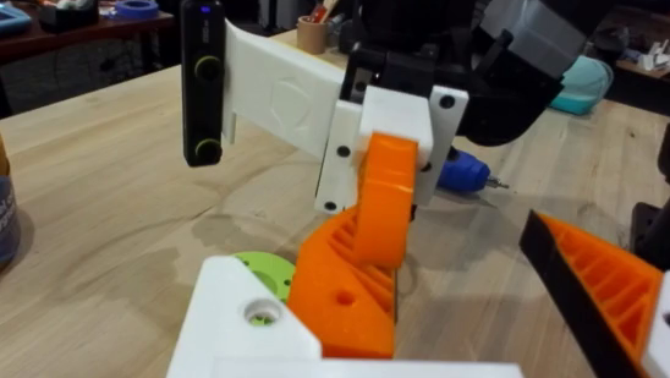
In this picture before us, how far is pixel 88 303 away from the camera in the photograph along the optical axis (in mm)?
328

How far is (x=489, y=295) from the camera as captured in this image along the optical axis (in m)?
0.390

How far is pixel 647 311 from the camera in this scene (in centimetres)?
9.6

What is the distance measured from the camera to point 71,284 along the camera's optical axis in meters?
0.340

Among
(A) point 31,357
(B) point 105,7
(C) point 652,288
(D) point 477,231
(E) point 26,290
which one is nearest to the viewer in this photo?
(C) point 652,288

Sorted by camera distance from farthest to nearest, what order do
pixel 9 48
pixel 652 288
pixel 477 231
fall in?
pixel 9 48
pixel 477 231
pixel 652 288

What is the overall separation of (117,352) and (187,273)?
8.4 centimetres

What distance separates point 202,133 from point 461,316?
0.250 metres

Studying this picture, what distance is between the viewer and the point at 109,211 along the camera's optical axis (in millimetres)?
418

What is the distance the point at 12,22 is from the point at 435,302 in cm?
102.8

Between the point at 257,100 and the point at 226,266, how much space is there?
6.81 inches

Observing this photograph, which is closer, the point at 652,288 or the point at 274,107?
the point at 652,288

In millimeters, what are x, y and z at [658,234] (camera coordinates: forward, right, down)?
(430, 305, 43)

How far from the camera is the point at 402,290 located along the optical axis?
1.246ft

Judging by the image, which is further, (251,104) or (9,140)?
(9,140)

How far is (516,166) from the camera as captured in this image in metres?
0.595

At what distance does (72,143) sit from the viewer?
50.8 cm

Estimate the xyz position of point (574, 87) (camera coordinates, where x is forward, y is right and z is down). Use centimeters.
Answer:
(75.3, 39.3, -16.6)

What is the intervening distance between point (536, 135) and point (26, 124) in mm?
692

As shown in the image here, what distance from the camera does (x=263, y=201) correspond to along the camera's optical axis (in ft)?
1.512

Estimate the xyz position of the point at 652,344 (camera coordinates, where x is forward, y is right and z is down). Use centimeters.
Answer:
(8.7, 6.1, 3.0)

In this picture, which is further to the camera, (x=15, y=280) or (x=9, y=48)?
(x=9, y=48)

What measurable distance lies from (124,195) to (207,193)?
0.081 meters
